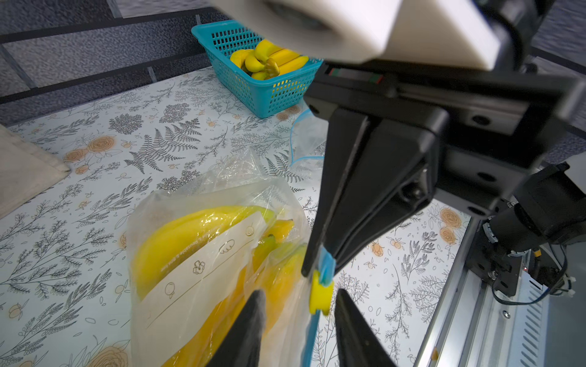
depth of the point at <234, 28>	51.0 centimetres
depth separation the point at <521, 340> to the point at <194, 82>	23.6 centimetres
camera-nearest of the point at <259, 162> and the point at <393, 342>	The point at <393, 342>
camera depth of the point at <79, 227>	29.2 centimetres
